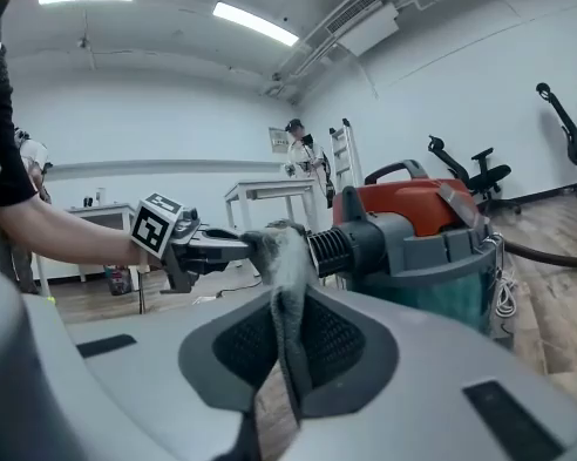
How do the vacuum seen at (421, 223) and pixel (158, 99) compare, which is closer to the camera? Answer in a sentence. Depth-wise, of the vacuum seen at (421, 223) and pixel (158, 99), the nearer is the vacuum seen at (421, 223).
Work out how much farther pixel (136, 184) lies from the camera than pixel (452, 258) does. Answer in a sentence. How much farther pixel (136, 184) is than pixel (452, 258) from the camera: 1.90 m.
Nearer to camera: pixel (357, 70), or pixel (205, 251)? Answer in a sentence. In the comparison between pixel (357, 70) and pixel (205, 251), the closer to the camera is pixel (205, 251).
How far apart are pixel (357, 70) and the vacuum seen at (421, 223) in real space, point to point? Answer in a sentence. The straight-line distance between pixel (357, 70) and the vacuum seen at (421, 223) is 3.75 m.
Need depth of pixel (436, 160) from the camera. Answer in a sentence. The distance from the camera to pixel (436, 160) is 1.89 m.
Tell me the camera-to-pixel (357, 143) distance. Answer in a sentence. The distance between the lens and pixel (357, 143) is 2.80 m.
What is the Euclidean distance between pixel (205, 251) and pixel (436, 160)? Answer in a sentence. The distance of pixel (205, 251) from pixel (436, 160) is about 2.90 m.
